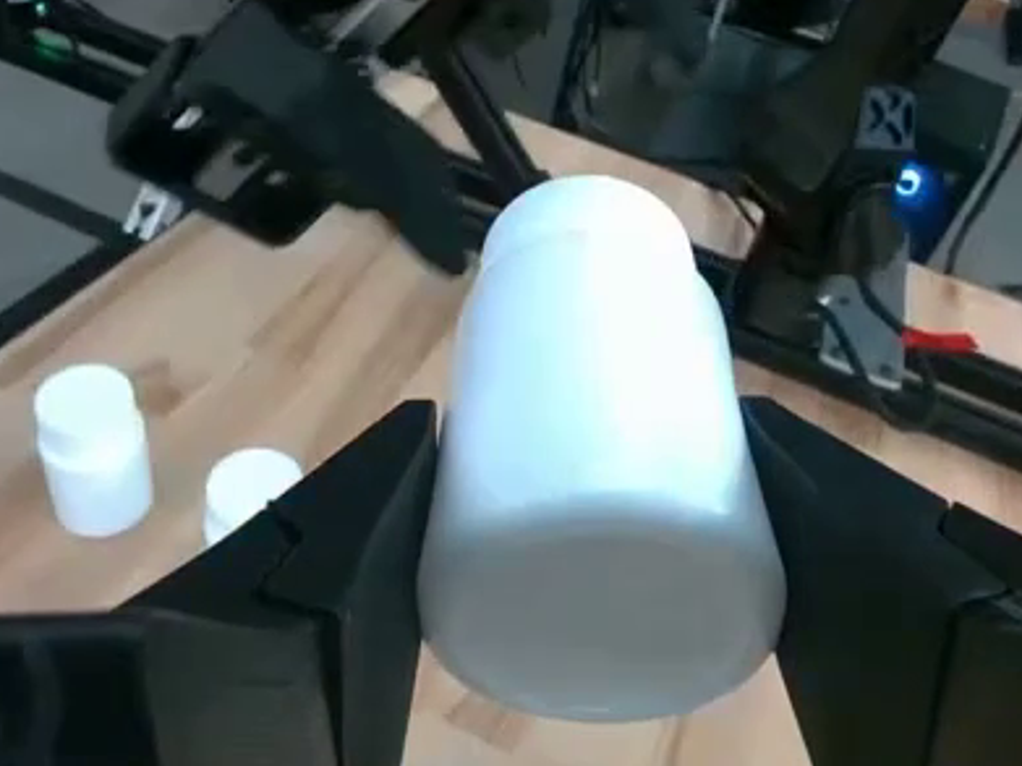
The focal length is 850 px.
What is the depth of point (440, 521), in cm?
8.4
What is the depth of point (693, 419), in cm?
8.6
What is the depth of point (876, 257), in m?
0.48
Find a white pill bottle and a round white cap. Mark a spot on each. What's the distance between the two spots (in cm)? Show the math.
White pill bottle: at (605, 581), depth ≈ 8.0 cm
Round white cap: at (254, 474), depth ≈ 32.4 cm
Offset across the image ≈ 11.5 cm
Depth offset = 32.4 - 8.0 = 24.4 cm
Total distance = √(offset across the image² + depth offset²) = √(11.5² + 24.4²) = 27.0 cm
